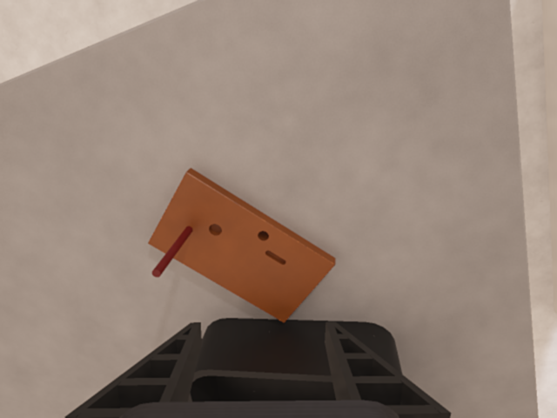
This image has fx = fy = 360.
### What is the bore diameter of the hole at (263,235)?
0.8cm

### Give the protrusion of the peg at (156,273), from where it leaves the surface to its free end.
5.7cm

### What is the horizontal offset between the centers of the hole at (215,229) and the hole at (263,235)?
3.6cm

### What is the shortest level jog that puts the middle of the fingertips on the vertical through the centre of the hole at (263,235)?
2.0cm

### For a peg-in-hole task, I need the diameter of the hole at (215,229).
1.0cm

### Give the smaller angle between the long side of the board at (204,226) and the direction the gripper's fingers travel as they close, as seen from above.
31°

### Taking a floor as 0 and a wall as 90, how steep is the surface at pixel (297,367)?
90°

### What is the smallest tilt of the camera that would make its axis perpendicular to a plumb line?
64°

